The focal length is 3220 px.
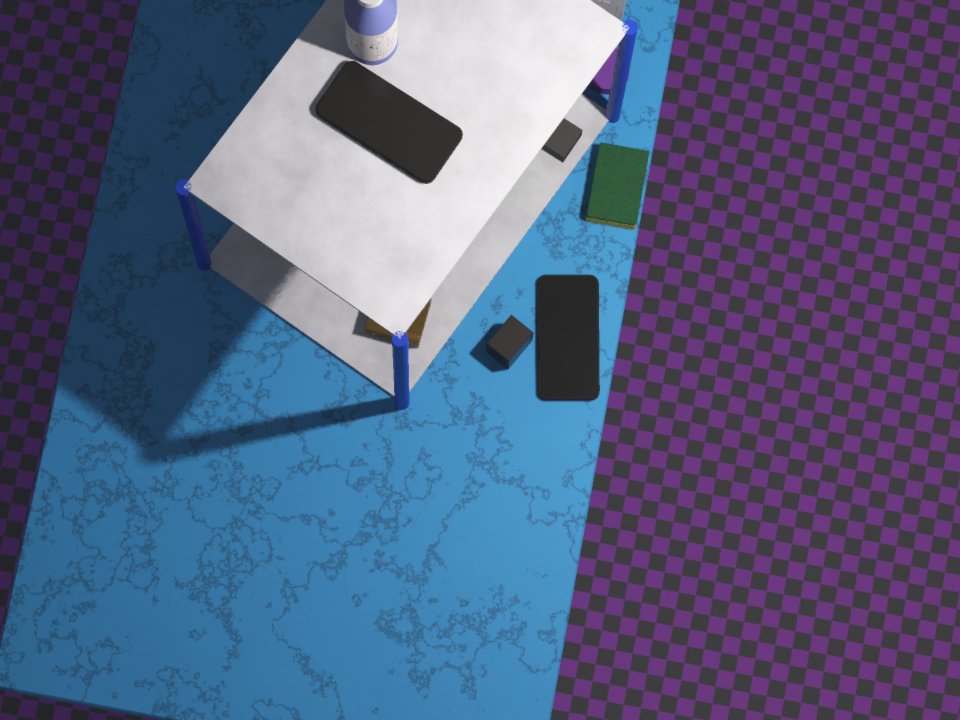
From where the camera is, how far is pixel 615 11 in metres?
3.661

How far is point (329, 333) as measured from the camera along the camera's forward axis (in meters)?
3.660

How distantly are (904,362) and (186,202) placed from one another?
137.0cm

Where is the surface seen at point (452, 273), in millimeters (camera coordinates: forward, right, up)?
(3678, -31, 99)

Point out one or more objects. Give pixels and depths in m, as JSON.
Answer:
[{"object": "phone", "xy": [568, 338], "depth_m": 3.661}, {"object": "sponge", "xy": [617, 186], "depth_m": 3.682}]

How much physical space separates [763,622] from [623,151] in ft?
2.962

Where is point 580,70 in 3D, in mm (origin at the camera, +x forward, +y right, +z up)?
(3400, 106, 305)

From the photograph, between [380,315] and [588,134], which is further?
[588,134]

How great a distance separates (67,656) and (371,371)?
18.36 inches

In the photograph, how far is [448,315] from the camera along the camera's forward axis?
3667 millimetres

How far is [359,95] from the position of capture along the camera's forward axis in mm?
3382

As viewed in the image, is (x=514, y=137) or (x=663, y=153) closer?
(x=514, y=137)

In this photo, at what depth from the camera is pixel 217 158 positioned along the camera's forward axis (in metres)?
3.373

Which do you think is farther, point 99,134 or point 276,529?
point 99,134

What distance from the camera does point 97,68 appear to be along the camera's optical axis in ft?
14.734

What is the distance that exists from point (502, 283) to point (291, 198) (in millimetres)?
396

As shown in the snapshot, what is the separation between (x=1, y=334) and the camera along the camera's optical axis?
14.456 feet

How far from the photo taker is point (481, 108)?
11.121ft
